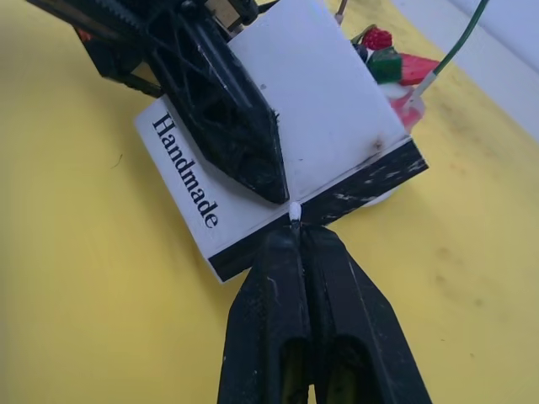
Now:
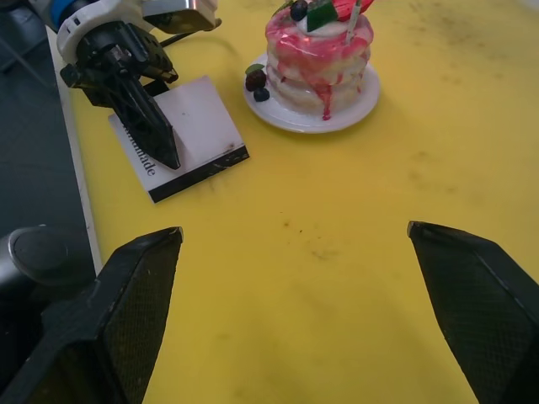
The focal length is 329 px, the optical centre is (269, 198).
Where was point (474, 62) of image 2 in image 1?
[474, 156]
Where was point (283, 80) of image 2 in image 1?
hidden
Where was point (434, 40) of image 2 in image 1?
[438, 123]
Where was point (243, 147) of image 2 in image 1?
moved
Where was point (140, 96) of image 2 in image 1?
moved
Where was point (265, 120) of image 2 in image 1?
hidden
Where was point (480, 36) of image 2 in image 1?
[474, 130]
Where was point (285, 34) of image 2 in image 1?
hidden
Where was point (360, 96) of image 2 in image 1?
hidden
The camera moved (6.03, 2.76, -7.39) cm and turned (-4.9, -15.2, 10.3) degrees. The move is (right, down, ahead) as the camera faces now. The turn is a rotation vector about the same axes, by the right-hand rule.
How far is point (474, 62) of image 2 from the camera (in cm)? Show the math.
Same point in image 1: (474, 156)
Lens distortion: small
With the camera's turn undone = (474, 156) rotated by (4.9, 15.2, -10.3) degrees = (612, 58)
Parallax in x = 612 - 474 = 138 px
Pixels from centre = 612 - 269 = 343 px
Depth = (focal length * move right - pixels from centre * move ahead) / parallax = (329 * 6.03 - 343 * (-7.39)) / 138 = (1983.87 - (-2534.77)) / 138 = 4518.64 / 138 = 32.7 cm
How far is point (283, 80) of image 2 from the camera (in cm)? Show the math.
Same point in image 1: hidden, so can't triangulate
Depth by eye ≈ 26.6 cm
